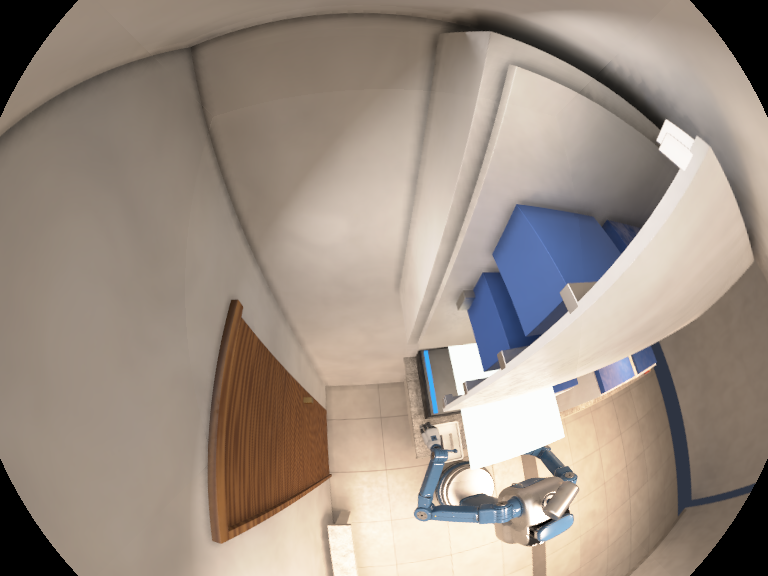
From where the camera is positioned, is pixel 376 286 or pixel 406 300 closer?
pixel 406 300

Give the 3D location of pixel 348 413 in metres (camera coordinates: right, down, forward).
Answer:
(-0.391, 1.384, 2.540)

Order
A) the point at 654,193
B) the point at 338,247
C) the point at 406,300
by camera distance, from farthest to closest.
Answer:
the point at 406,300, the point at 338,247, the point at 654,193

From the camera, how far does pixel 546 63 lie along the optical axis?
9.68 inches

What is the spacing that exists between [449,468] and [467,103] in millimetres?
2856

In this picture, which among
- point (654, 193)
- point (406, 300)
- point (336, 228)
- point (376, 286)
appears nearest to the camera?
point (654, 193)

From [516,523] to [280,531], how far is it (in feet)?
4.175

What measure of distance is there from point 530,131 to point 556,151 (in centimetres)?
8.1

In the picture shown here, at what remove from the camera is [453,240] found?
60.2cm

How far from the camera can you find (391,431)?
244.6cm

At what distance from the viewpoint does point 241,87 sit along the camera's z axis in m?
0.449

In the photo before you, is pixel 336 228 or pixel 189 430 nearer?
pixel 189 430

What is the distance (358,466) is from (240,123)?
9.429ft

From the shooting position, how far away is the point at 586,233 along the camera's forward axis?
0.438m

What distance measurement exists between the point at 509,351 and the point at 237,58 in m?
0.966

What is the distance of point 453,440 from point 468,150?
6.469 feet

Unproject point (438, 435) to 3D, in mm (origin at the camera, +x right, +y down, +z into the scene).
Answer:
(329, 891, 1328)

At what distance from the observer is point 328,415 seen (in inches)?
98.75

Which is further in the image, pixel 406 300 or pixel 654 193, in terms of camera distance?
pixel 406 300

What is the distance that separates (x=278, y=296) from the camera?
1228 millimetres

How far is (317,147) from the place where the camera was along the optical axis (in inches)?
25.54

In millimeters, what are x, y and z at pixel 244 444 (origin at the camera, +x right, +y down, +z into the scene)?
(-484, 543, 668)

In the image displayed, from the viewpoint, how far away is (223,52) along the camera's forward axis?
0.349 metres
